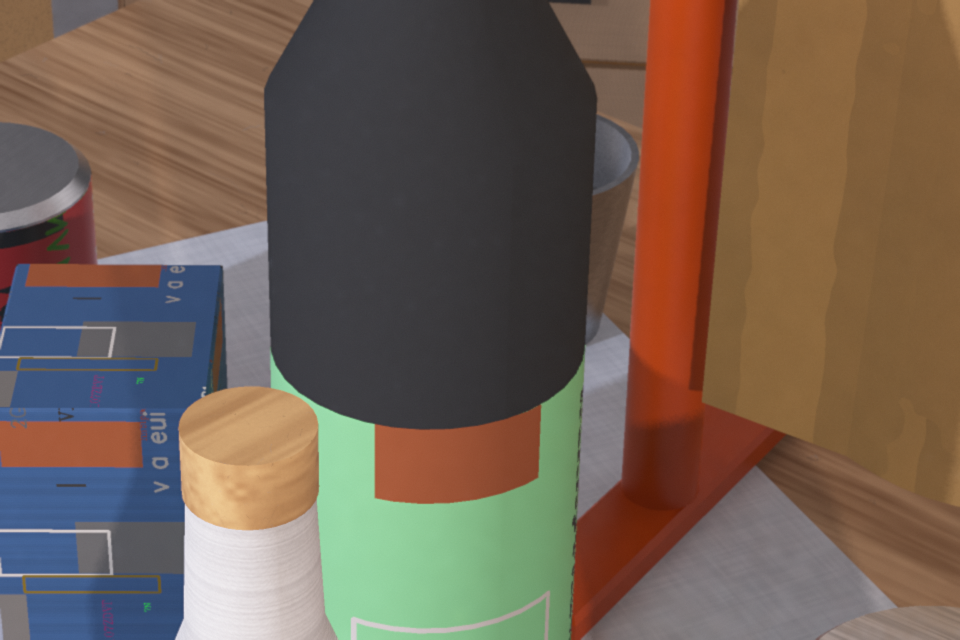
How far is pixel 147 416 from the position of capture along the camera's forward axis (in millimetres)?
742

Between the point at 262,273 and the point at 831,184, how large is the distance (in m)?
0.326

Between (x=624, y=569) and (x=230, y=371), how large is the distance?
0.195 m

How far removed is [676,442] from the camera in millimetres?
901

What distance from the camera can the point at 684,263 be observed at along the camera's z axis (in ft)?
2.831

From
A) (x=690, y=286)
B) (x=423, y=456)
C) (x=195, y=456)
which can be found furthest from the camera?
(x=690, y=286)

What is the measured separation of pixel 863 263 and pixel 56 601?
263mm

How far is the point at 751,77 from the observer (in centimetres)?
80.5

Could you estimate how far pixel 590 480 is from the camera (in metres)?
0.951

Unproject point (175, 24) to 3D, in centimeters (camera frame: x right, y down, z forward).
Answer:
(-14.5, -14.0, 125.9)

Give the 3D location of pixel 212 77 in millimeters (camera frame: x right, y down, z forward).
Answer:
(-122, -111, 1214)

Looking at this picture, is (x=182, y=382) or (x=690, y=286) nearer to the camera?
(x=182, y=382)

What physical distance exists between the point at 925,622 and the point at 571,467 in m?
0.129

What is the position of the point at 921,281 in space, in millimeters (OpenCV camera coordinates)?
(133, -12, 797)

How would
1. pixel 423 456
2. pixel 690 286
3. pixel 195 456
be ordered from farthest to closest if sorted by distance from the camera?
pixel 690 286
pixel 423 456
pixel 195 456

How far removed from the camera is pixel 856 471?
0.963 m

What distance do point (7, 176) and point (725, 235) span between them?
9.83 inches

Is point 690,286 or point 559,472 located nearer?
point 559,472

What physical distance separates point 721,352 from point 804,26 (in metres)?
0.121

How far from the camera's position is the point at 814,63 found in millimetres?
790

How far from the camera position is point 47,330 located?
0.774 meters

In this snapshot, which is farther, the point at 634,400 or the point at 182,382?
the point at 634,400

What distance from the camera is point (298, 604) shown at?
0.584m
